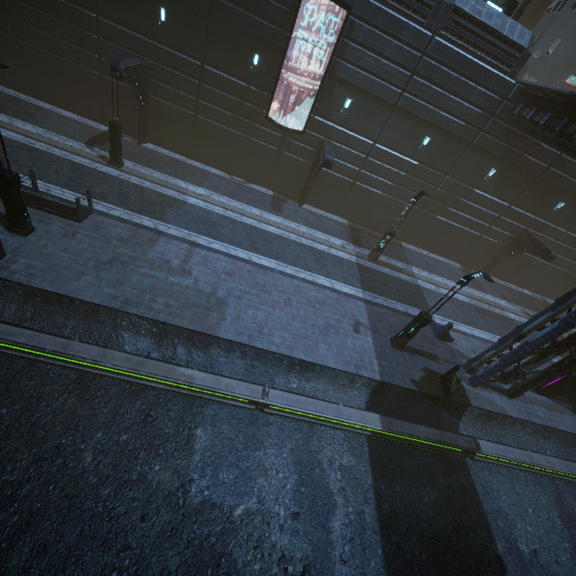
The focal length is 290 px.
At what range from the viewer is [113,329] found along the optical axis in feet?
35.4

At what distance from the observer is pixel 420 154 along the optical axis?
2031 centimetres

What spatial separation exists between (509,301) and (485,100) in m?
15.8

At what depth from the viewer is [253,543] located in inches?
328

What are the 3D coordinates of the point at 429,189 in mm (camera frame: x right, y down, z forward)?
(10682, -7427, 21703)

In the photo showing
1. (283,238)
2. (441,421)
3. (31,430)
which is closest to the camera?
(31,430)

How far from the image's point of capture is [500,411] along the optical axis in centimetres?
1441

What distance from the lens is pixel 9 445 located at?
791cm

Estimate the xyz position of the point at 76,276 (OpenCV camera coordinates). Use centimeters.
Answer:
(-811, -43, 1102)

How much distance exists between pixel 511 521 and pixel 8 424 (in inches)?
720

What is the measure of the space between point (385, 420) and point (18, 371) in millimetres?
13286

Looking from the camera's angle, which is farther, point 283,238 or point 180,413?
point 283,238

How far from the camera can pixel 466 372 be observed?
15.5 metres

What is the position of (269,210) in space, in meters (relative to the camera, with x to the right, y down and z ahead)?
(-1.30, -5.47, 20.25)

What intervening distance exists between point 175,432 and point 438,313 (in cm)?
1671

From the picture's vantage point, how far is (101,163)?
1684 centimetres

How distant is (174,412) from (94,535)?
345 cm

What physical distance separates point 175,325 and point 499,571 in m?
14.7

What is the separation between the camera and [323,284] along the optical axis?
647 inches

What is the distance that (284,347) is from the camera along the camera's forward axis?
1229 centimetres

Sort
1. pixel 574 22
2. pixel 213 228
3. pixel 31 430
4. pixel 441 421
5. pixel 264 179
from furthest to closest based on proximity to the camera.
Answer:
pixel 574 22, pixel 264 179, pixel 213 228, pixel 441 421, pixel 31 430
